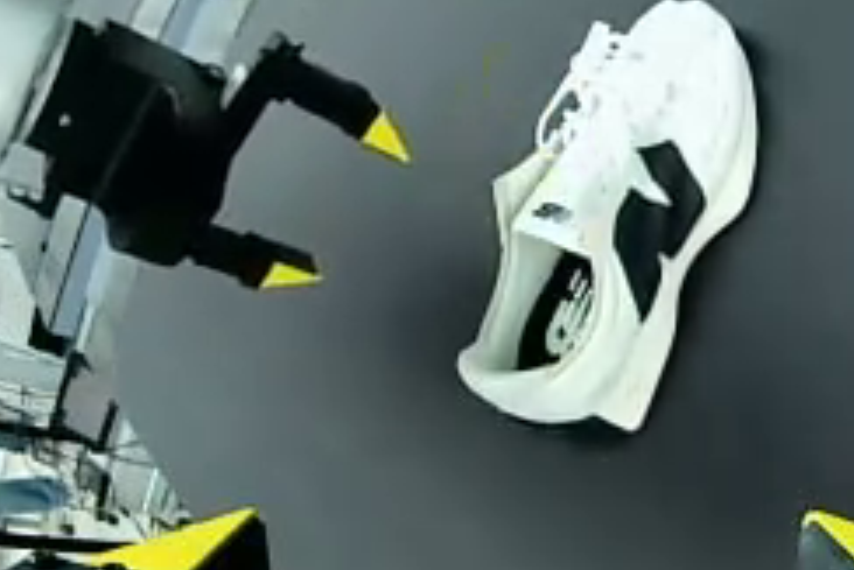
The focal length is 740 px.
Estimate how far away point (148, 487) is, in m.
1.935
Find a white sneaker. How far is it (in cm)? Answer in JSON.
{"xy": [635, 176], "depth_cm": 41.0}
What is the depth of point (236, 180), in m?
0.837
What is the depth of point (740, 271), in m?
0.443
